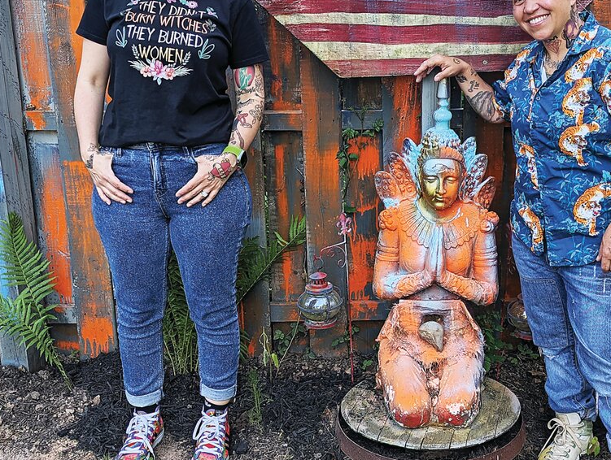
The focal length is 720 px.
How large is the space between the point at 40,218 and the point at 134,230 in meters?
1.11

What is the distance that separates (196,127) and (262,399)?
1412 mm

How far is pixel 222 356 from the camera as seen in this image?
3.13 metres

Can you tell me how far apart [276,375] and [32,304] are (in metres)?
1.24

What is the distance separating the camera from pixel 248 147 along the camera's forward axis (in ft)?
9.84

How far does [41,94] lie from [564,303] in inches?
103

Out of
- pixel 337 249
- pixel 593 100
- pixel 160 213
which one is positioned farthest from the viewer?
pixel 337 249

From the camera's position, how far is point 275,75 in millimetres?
3376

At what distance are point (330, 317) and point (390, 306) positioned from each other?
0.60m

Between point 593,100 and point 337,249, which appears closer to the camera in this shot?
point 593,100

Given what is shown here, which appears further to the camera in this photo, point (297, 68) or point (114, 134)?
point (297, 68)

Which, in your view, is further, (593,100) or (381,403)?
(381,403)

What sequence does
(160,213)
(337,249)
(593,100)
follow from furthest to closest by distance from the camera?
(337,249) > (160,213) > (593,100)

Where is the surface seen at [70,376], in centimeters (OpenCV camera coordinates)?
(-116, 73, 380)

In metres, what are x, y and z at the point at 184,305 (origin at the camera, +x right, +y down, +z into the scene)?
(-0.57, 0.36, 3.56)

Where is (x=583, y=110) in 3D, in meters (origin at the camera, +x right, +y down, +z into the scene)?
(0.99, -0.42, 2.45)

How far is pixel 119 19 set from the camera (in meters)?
2.71

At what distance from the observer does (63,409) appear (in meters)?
3.61

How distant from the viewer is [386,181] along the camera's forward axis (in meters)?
3.00

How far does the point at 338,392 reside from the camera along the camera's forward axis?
3522 mm

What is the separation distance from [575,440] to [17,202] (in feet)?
9.17

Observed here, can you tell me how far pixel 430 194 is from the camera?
2820 mm

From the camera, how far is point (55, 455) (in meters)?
3.33
